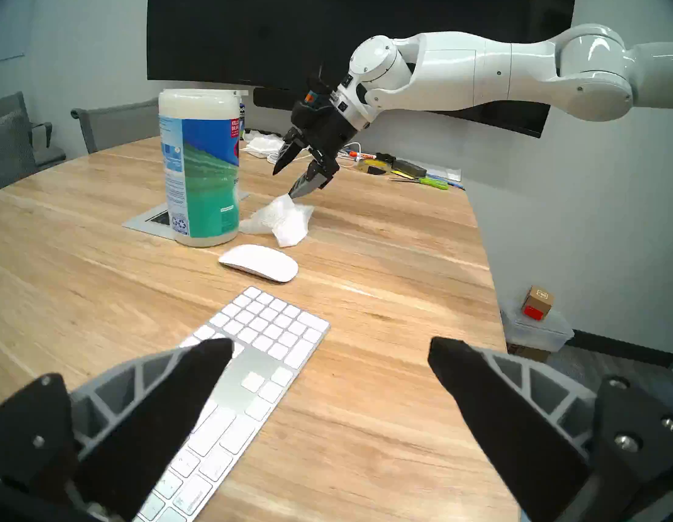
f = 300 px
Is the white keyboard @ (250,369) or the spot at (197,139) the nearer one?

The white keyboard @ (250,369).

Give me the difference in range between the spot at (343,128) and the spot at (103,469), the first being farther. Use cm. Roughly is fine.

43 centimetres.

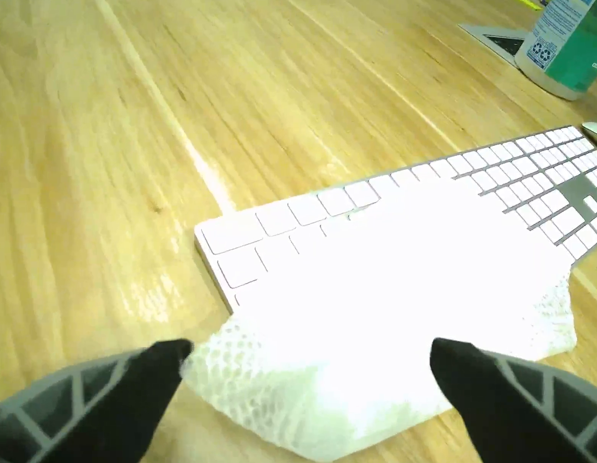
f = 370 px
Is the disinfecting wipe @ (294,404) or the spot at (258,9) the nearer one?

The disinfecting wipe @ (294,404).

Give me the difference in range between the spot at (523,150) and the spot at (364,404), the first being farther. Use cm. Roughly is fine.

16 centimetres.

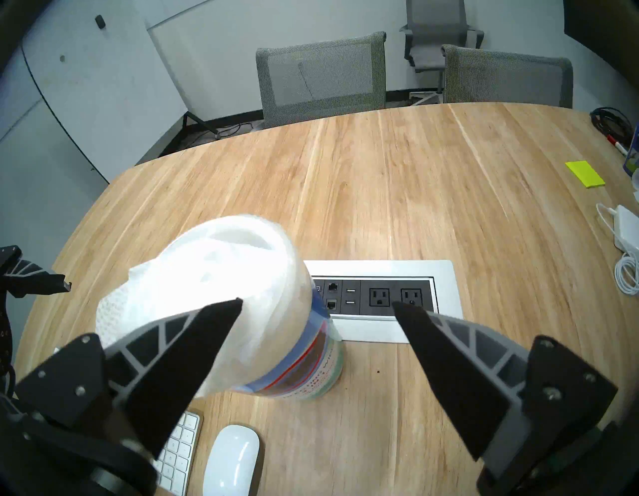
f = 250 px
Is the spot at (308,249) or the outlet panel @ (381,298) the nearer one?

The outlet panel @ (381,298).

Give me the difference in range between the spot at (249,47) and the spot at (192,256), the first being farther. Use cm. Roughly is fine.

175 centimetres.

